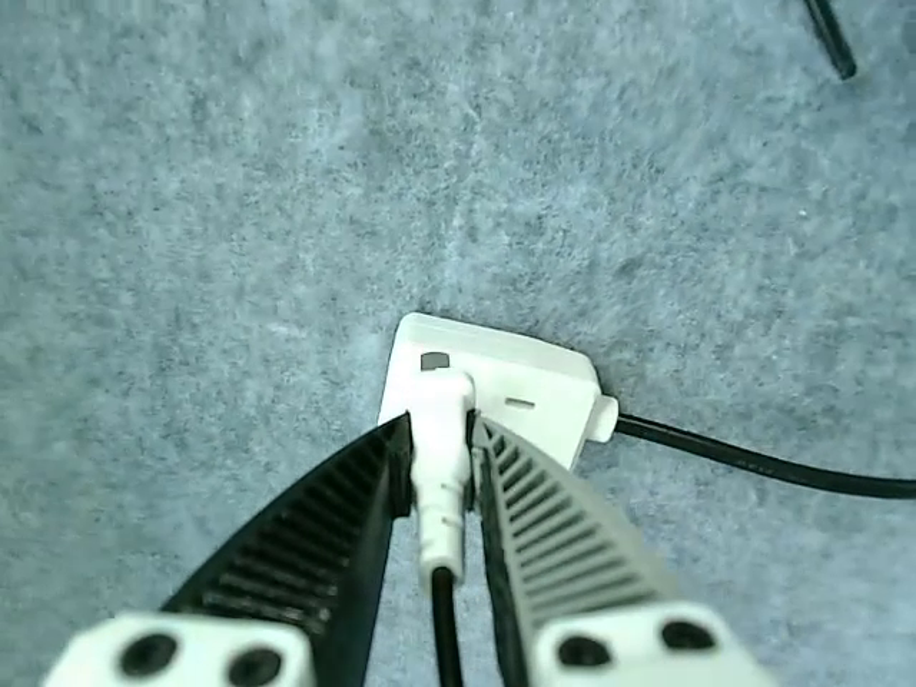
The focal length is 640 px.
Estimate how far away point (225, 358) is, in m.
0.171
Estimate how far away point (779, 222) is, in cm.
14.7
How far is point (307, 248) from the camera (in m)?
0.158
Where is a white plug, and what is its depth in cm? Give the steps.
Position in the image: (440, 401)
Edge pixels: (411, 479), (467, 481)
Apparent size = √((467 - 411)² + (481 - 479)²) = 56 px
Real size ≈ 1.1 cm
Depth = focal length · real size / apparent size = 640 · 1.1 / 56 = 12.6 cm
